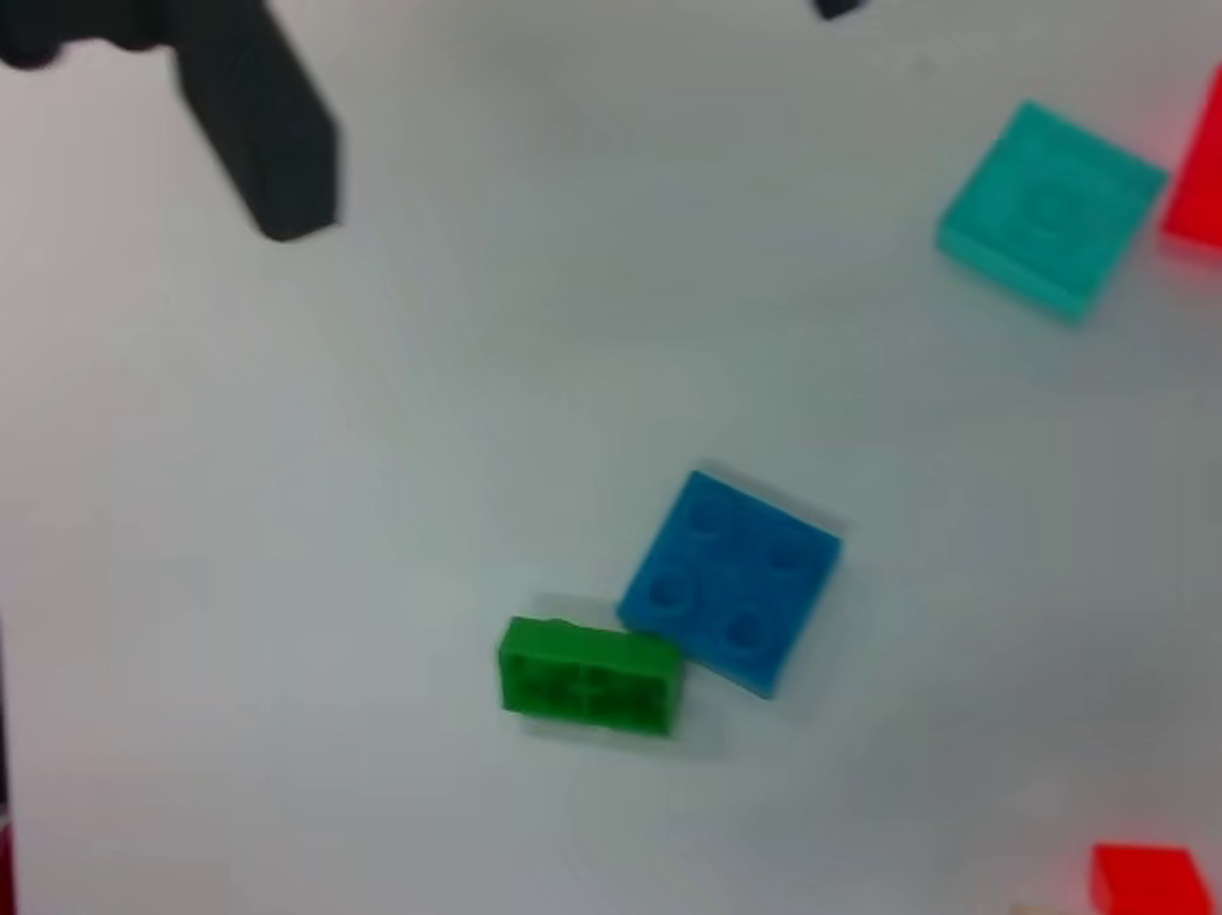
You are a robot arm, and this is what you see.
<question>how far away is the blue block at (732,571) from the camera in this shot</question>
<answer>about 234 millimetres</answer>
<question>Is the blue block at (732,571)'s width bigger than 70 millimetres?</question>
<answer>no</answer>
